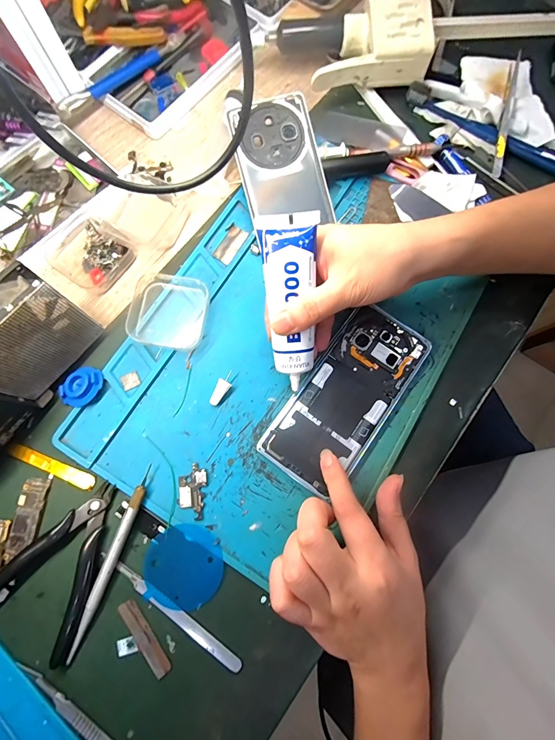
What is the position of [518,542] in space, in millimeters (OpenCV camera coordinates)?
(193, 138, 261)

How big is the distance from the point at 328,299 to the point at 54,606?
0.303 metres

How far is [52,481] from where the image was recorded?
26.4 cm

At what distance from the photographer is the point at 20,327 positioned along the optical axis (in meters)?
0.215

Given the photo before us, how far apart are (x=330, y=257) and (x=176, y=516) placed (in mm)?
230

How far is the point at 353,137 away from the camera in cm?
34.3

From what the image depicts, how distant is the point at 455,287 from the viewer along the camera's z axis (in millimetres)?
305

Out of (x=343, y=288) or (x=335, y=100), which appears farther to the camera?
(x=335, y=100)

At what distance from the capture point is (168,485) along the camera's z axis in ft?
0.865

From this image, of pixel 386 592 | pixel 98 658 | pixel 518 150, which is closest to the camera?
pixel 386 592

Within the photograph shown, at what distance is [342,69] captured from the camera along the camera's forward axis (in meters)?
0.319

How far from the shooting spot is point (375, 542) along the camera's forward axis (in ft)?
0.706

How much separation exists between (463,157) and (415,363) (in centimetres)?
22.4

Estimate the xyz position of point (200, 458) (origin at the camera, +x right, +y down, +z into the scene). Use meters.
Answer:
(-0.063, 0.073, 0.269)

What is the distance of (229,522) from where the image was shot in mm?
259

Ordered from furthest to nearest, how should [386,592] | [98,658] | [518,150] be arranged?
[518,150]
[98,658]
[386,592]

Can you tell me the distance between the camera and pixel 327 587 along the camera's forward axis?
20.4 centimetres

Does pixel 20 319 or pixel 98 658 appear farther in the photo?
pixel 98 658

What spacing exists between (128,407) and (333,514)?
0.183 meters

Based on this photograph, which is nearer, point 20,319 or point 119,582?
point 20,319

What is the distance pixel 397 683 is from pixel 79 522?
0.256 meters

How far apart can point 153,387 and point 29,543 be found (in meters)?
0.147

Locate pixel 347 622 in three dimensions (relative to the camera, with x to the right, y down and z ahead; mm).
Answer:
(45, 162, 209)
